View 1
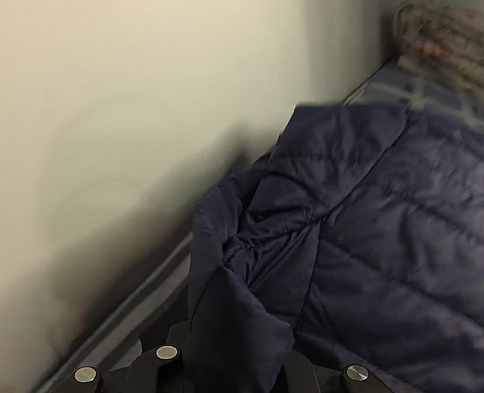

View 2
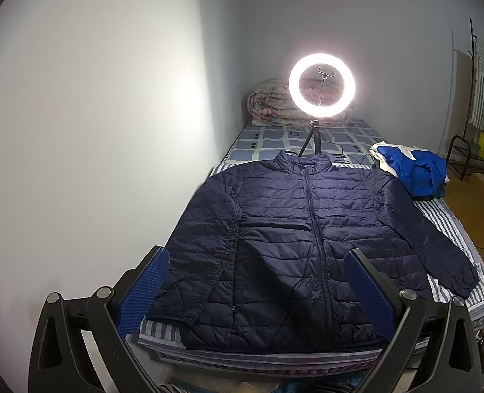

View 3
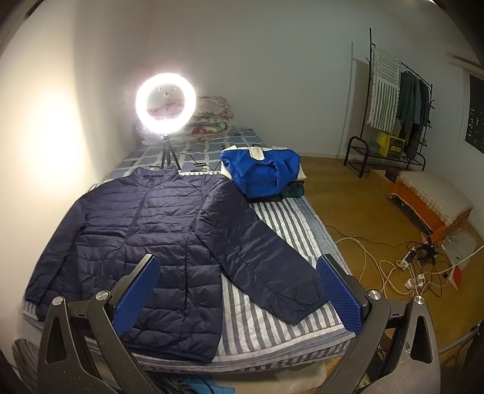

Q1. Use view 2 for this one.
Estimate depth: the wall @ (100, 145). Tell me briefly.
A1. Estimated at 308 mm.

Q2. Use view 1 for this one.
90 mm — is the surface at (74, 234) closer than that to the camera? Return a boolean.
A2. False

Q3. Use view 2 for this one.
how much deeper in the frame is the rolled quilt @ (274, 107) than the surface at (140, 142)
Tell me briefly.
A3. Approximately 887 mm.

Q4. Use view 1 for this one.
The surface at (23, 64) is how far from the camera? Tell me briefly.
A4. The camera is 99 mm from the surface at (23, 64).

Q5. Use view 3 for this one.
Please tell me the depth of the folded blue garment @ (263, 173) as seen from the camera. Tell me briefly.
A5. I'd say 674 mm.

